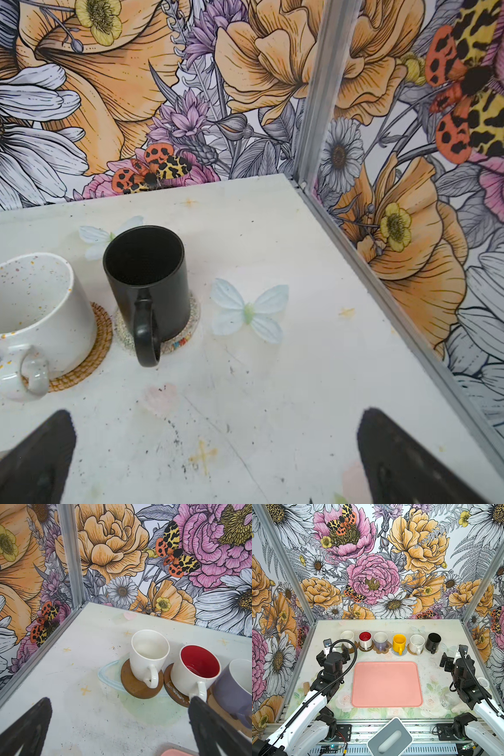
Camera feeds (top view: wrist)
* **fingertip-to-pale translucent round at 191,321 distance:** 0.26 meters
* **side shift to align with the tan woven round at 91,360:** 0.13 meters left
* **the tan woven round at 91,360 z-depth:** 0.32 meters
